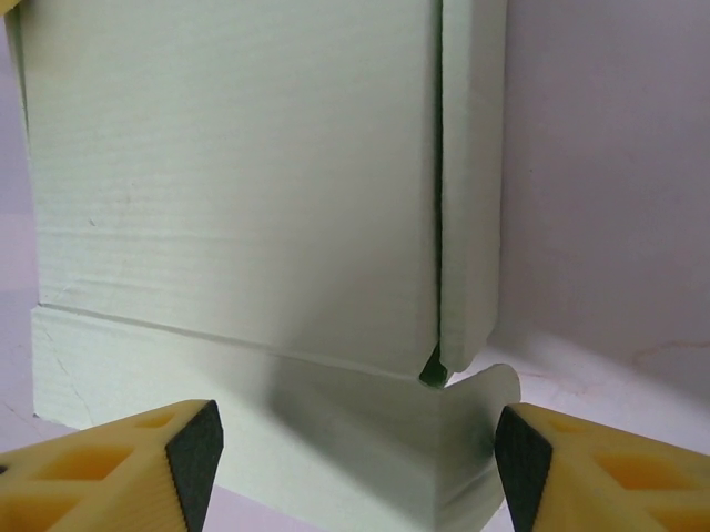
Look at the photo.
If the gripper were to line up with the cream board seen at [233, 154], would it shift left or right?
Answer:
left
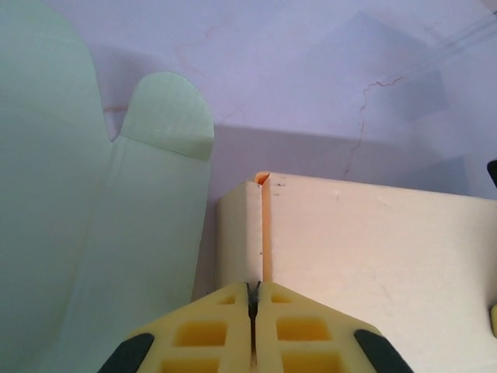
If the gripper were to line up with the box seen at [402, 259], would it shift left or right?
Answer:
right
